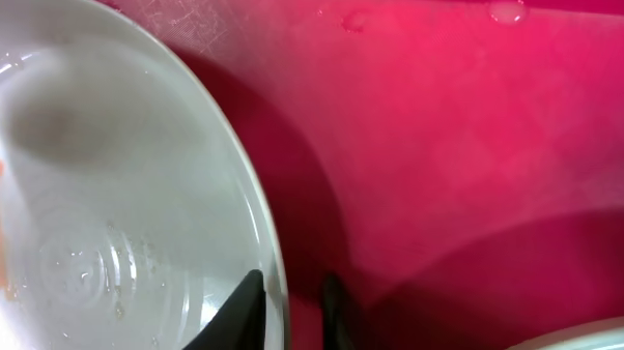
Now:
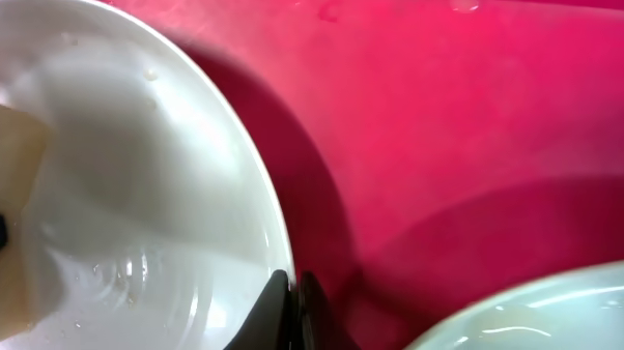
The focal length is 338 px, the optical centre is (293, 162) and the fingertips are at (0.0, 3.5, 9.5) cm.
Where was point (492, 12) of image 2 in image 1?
[540, 23]
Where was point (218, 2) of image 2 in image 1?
[234, 9]
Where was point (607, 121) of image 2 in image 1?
out of view
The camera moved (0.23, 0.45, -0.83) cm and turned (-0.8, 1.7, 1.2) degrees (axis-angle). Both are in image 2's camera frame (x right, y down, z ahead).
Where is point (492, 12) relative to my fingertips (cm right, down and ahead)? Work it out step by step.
Same point in image 1: (540, 23)
Lens distortion: small
Corrected for the turn = (540, 23) rotated by (0.8, -1.7, -1.2) degrees = (523, 15)
Parallax in x = 523 - 492 = 31 px
Pixels from centre = 523 - 293 = 230 px
Depth = (focal length * move right - pixels from centre * move ahead) / parallax = (338 * 0.23 - 230 * (-0.83)) / 31 = (77.74 - (-190.9)) / 31 = 268.64 / 31 = 8.7 cm
Right of the camera = (x - centre x) * depth / focal length = (492 - 293) * 8.7 / 338 = 5.1 cm
Down from the camera = (y - centre y) * depth / focal length = (12 - 162) * 8.7 / 338 = -3.9 cm
Offset = (right, down, depth) - fingertips = (5.1, -3.9, 8.7) - (0.0, 3.5, 9.5) = (5.1, -7.4, -0.8) cm
Between the fingers? no
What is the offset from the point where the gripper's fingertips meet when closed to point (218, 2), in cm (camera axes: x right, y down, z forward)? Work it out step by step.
Same point in image 1: (234, 9)
Lens distortion: small
Corrected for the turn = (234, 9) rotated by (0.8, -1.7, -1.2) degrees = (220, 4)
Parallax in x = 220 - 218 = 2 px, too small to triangulate
Depth ~ 10.9 cm
Right of the camera = (x - centre x) * depth / focal length = (218 - 293) * 10.9 / 338 = -2.4 cm
Down from the camera = (y - centre y) * depth / focal length = (2 - 162) * 10.9 / 338 = -5.2 cm
Offset = (right, down, depth) - fingertips = (-2.4, -5.2, 10.9) - (0.0, 3.5, 9.5) = (-2.4, -8.7, 1.4) cm
Between the fingers? no
